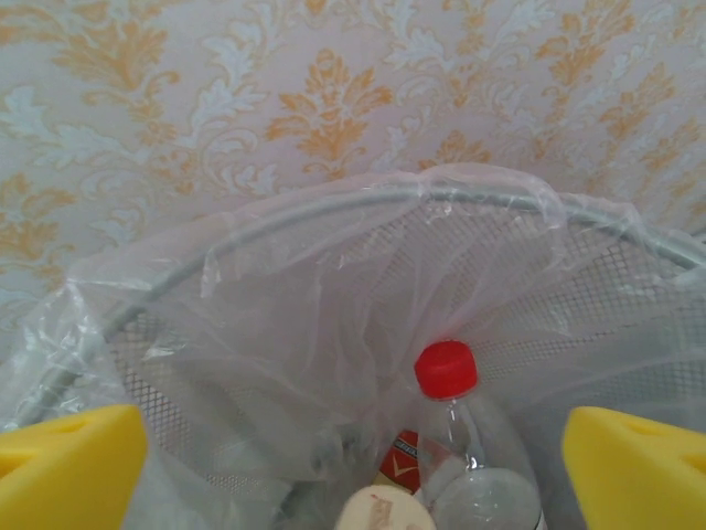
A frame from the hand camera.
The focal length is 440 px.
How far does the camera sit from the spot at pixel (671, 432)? 77 mm
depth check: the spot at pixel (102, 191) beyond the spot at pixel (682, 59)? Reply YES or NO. NO
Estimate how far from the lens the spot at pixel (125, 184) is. 179 mm
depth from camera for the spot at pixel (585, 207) 152 mm
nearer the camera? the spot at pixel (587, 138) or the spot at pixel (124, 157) the spot at pixel (124, 157)
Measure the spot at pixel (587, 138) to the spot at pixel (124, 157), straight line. 279 mm
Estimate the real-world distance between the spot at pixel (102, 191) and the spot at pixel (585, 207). 186 mm
